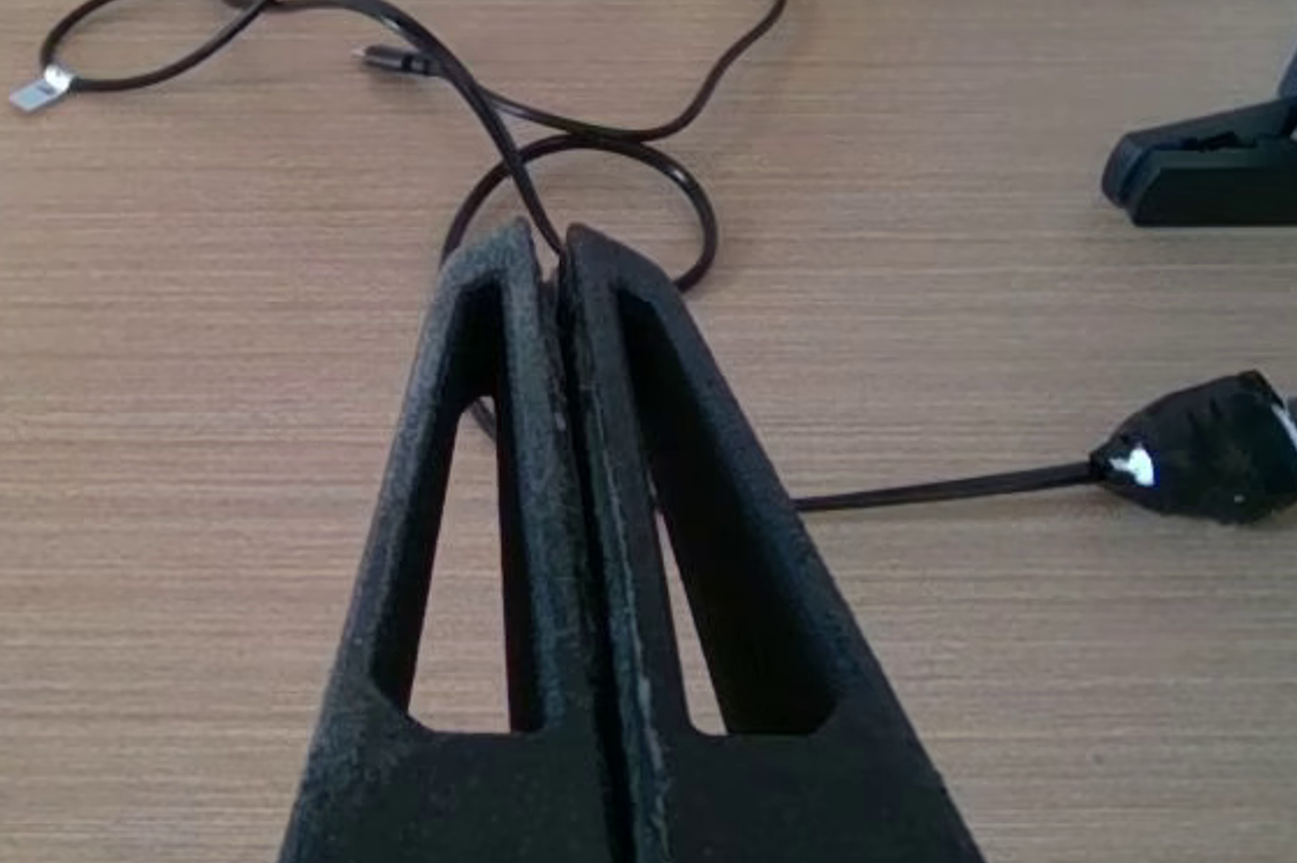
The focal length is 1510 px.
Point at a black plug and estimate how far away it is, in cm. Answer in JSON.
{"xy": [1216, 455], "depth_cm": 33.1}
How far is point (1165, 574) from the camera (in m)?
0.329
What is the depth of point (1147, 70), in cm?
44.5
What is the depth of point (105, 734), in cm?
30.1
